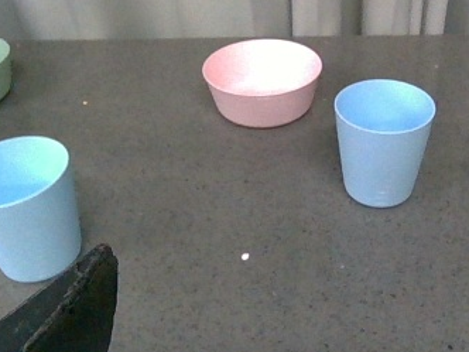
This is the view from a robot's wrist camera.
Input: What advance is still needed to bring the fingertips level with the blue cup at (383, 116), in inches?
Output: 13.4
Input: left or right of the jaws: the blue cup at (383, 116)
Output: right
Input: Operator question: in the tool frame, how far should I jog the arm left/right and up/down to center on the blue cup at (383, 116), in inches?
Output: right 2.3 / down 6.2
